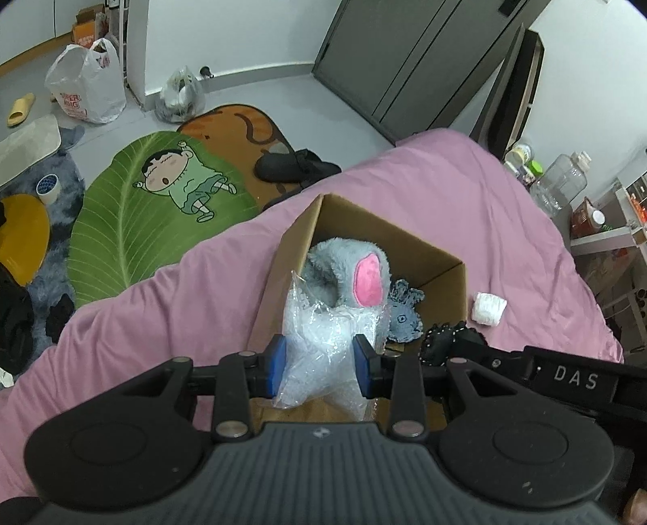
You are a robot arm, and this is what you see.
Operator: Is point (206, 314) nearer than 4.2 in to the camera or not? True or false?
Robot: false
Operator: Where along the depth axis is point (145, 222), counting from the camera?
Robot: 72.1 cm
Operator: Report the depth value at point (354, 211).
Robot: 24.4 cm
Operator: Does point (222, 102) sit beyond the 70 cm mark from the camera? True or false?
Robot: true
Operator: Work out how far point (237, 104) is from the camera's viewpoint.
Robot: 106.8 cm
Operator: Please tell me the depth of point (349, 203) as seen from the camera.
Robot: 24.0 cm
